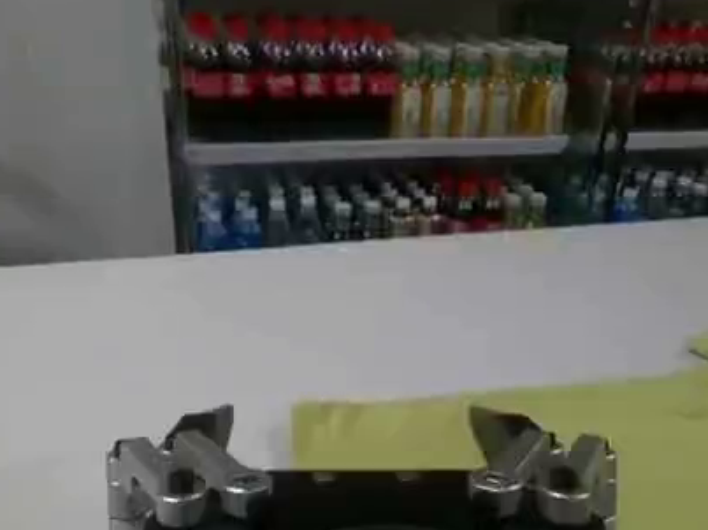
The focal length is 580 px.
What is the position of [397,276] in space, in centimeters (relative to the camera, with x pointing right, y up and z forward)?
(3.7, -1.0, 50.1)

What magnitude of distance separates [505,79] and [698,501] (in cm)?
117.8

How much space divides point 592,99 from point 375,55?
50.6cm

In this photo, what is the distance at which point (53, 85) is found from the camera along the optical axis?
1566 mm

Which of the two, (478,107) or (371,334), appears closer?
(371,334)

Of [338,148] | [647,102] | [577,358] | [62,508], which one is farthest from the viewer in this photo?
[647,102]

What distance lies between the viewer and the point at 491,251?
0.558 meters

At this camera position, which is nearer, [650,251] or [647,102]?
[650,251]

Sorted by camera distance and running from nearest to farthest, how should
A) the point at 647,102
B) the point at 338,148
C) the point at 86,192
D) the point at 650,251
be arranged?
the point at 650,251 < the point at 338,148 < the point at 647,102 < the point at 86,192

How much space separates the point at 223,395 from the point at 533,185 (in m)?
1.363

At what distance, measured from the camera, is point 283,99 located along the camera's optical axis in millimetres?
1217

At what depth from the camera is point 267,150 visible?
1.201 m

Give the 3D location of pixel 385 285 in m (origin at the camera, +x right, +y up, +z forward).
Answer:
(0.026, -0.017, 0.485)

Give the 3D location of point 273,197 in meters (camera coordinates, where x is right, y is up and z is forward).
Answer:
(-0.186, 0.154, 1.323)

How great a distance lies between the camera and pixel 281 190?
134.0 centimetres

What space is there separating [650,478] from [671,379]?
10.5 cm

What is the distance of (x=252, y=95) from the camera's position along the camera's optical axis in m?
1.183

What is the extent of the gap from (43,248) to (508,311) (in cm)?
168.5

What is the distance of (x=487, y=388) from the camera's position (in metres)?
0.359

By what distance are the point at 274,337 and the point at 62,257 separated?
1614 millimetres

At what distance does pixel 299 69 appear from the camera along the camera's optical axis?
119.2 centimetres

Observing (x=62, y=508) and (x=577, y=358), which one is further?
(x=577, y=358)

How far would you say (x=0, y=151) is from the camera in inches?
63.04
